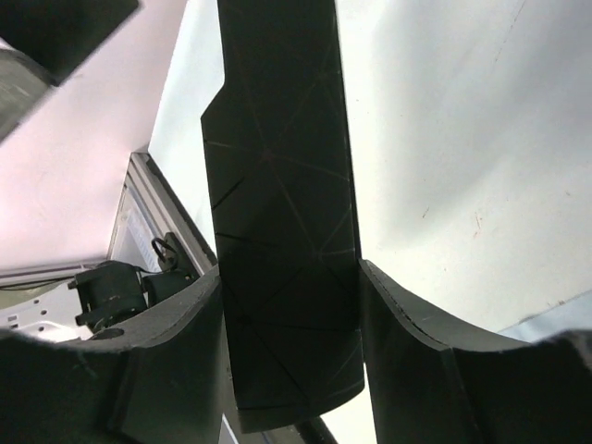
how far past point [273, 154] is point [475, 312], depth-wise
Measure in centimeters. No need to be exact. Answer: 14 centimeters
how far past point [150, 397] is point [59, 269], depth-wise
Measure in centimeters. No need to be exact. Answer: 69 centimeters
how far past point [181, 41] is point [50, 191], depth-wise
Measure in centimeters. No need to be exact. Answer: 11 centimeters
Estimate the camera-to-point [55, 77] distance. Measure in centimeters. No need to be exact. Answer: 20 centimeters
